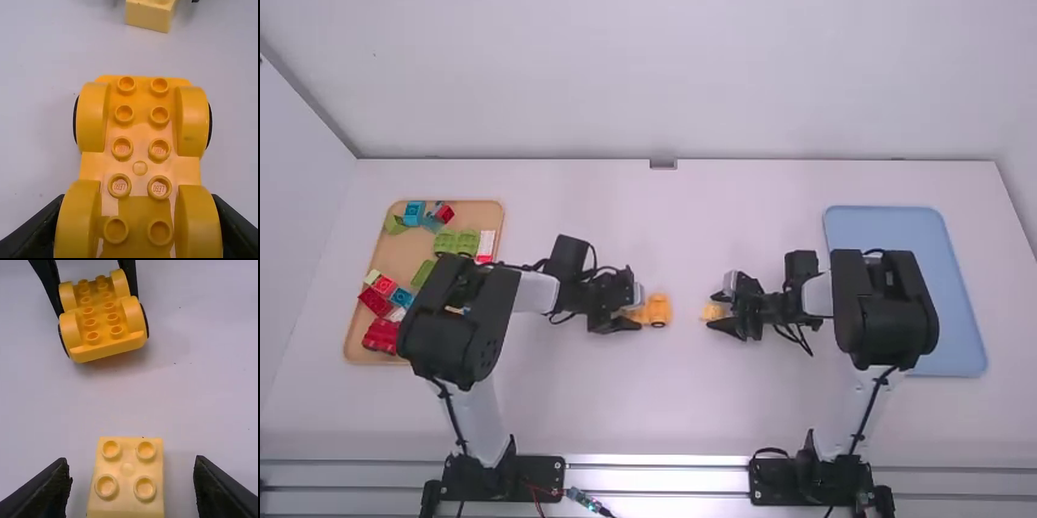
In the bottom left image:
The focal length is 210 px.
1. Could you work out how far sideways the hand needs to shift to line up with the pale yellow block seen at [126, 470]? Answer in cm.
left 0.2 cm
